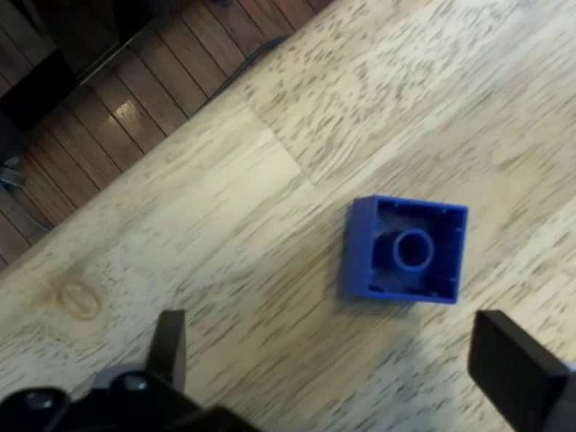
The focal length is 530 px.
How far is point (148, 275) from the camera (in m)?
0.179
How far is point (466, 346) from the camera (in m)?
0.193
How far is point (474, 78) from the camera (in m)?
0.185
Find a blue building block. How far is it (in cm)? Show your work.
Location: (405, 236)
Edges: (347, 244), (461, 256)
Span in the image = sqrt((461 - 347)^2 + (256 - 244)^2) = 115 px
Physical span ≈ 3.5 cm
Distance from the camera = focal length * physical span / span in the image = 530 * 3.5 / 115 = 16.1 cm
